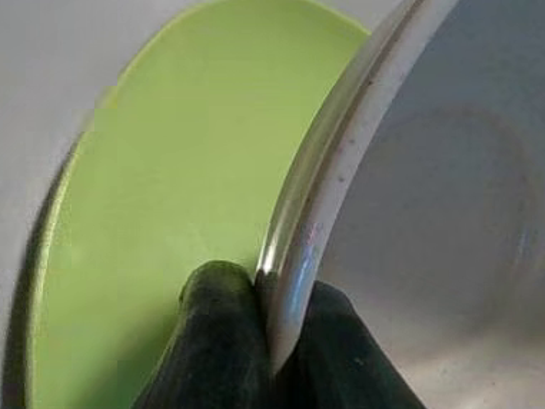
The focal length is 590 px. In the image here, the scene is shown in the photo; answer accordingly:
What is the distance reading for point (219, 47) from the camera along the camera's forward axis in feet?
0.557

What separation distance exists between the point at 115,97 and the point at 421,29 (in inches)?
3.86

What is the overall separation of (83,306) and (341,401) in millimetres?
80

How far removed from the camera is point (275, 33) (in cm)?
18.1

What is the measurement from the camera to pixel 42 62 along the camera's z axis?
14.3 cm

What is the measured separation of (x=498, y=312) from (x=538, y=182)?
0.034 meters

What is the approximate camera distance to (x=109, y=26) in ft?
0.514

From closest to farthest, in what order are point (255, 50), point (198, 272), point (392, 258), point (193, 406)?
point (193, 406)
point (198, 272)
point (392, 258)
point (255, 50)

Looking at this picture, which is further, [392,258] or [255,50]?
[255,50]

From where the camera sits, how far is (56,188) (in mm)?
133

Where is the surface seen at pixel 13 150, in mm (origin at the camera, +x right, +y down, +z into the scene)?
(-60, -13, 131)

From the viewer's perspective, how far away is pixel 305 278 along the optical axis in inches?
2.82

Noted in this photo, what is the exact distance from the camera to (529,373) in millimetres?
154

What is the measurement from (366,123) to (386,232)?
63 mm

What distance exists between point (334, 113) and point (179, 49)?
0.100m

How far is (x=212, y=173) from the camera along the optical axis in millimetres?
159

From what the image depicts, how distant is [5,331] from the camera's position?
0.378 ft

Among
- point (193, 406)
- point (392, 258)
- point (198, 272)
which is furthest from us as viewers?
point (392, 258)

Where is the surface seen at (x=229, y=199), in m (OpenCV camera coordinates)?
(-0.012, -0.001, 0.160)

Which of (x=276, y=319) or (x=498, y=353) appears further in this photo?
(x=498, y=353)

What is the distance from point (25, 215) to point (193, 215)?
44 mm

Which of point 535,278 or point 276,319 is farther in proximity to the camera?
point 535,278

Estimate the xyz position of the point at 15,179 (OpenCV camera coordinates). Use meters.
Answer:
(-0.058, -0.006, 0.128)
